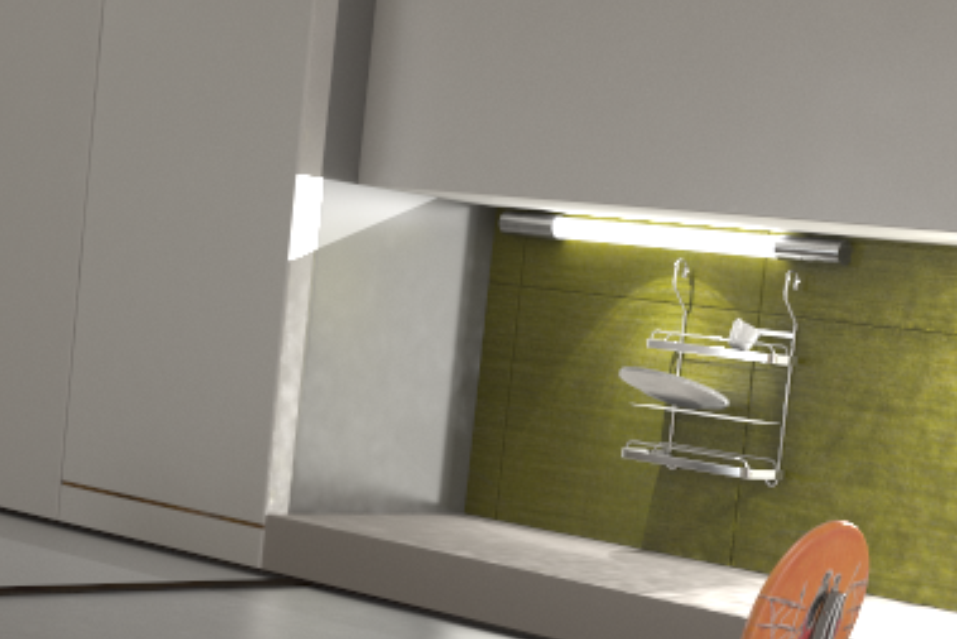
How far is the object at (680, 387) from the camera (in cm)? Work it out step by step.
Opposite edges: (619, 372), (728, 407)
Actual span ≈ 18.4 cm
Span in pixels = √((728 - 619)² + (407 - 372)²) = 114 px
Focal length ≈ 2240 px
Distance = focal length × actual span / span in pixels = 2240 × 18.4 / 114 = 361.5 cm
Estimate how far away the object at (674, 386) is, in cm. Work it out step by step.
Opposite edges: (618, 376), (728, 403)
Actual span ≈ 18.2 cm
Span in pixels = √((728 - 618)² + (403 - 376)²) = 113 px
Distance = focal length × actual span / span in pixels = 2240 × 18.2 / 113 = 360.8 cm
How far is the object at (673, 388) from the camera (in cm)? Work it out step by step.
Opposite edges: (618, 371), (727, 407)
Actual span ≈ 18.4 cm
Span in pixels = √((727 - 618)² + (407 - 371)²) = 115 px
Distance = focal length × actual span / span in pixels = 2240 × 18.4 / 115 = 358.4 cm
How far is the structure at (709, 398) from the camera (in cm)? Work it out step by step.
Opposite edges: (686, 259), (686, 473)
Actual span ≈ 34.1 cm
Span in pixels = 473 - 259 = 214 px
Distance = focal length × actual span / span in pixels = 2240 × 34.1 / 214 = 356.9 cm
